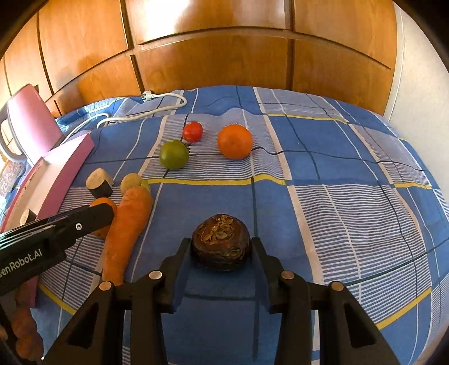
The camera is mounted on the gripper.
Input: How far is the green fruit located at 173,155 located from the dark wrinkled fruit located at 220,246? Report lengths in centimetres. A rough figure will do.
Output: 11cm
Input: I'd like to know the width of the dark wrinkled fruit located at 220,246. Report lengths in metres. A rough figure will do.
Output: 0.04m
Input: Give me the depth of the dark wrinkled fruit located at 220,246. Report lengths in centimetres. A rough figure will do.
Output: 10cm
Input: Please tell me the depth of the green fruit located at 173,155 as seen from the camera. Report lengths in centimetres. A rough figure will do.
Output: 17cm
